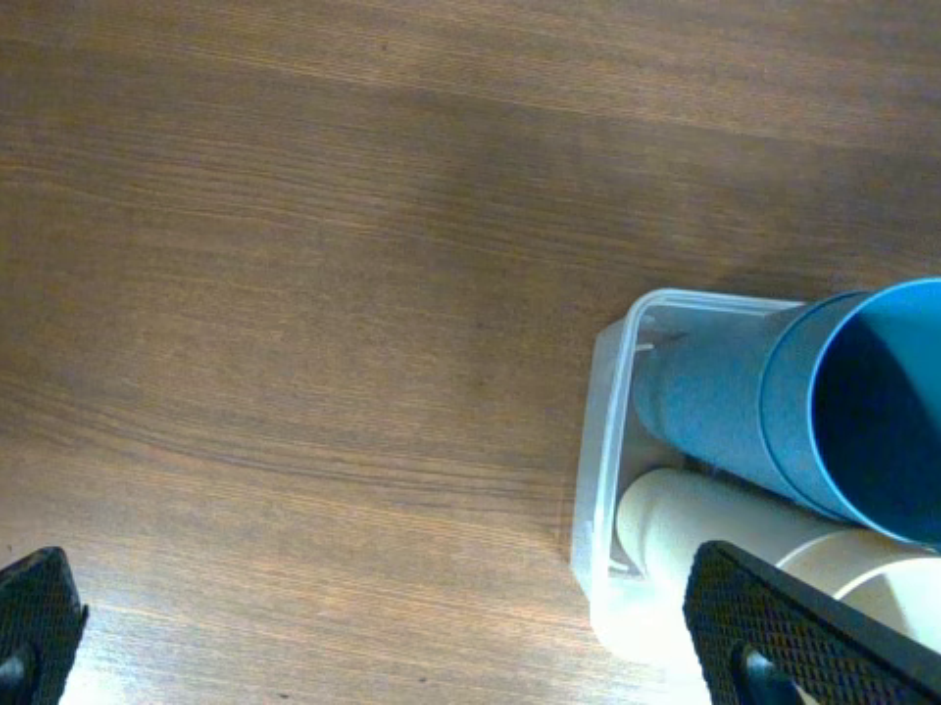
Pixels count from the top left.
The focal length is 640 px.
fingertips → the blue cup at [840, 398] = 0.280 meters
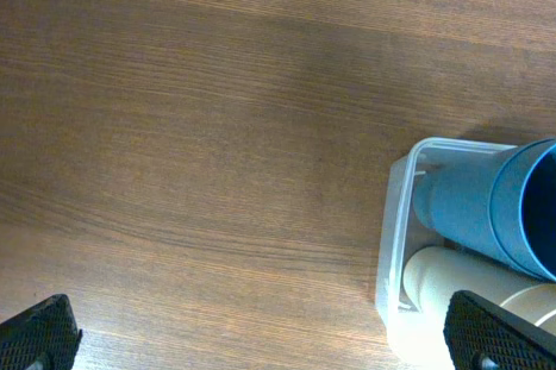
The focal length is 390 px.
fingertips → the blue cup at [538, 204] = 0.279 meters
